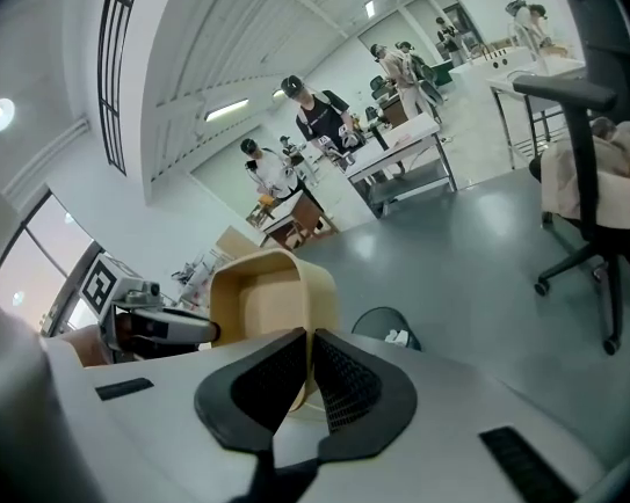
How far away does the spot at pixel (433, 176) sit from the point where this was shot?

About 3.3 feet from the camera.

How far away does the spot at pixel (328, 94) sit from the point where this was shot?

About 4.0 feet from the camera.

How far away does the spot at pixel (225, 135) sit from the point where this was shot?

About 13.1 feet from the camera.

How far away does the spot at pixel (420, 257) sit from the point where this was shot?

About 3.0 feet from the camera.

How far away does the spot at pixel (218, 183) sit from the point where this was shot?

About 12.8 feet from the camera.

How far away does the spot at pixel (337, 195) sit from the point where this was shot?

About 10.1 feet from the camera.

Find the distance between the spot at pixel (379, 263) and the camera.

Looks like 3.6 feet.

